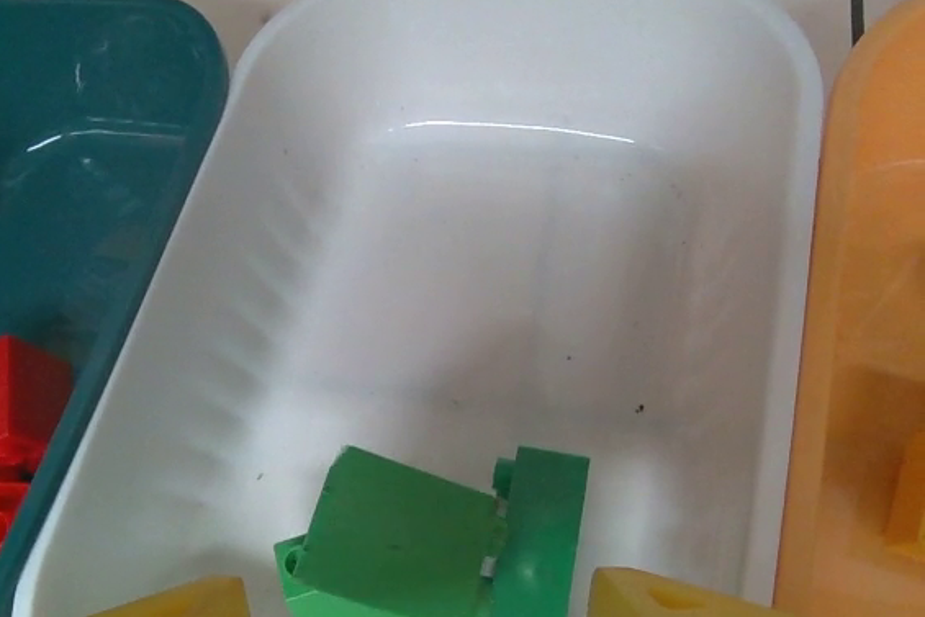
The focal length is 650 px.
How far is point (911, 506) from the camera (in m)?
0.166
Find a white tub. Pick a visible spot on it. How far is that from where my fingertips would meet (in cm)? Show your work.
Where the fingertips would meet: at (414, 607), depth: about 9.3 cm
White tub: at (532, 215), depth: about 23.1 cm
Forward = object depth - fingertip depth = 23.1 - 9.3 = 13.8 cm
Right of the fingertips: about 4.5 cm
Down from the fingertips: about -8.9 cm
Straight-line distance = sqrt(forward^2 + right^2 + down^2) = sqrt(13.8^2 + 4.5^2 + (-8.9)^2) = 17.0 cm
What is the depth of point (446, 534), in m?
0.154
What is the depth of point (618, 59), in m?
0.201
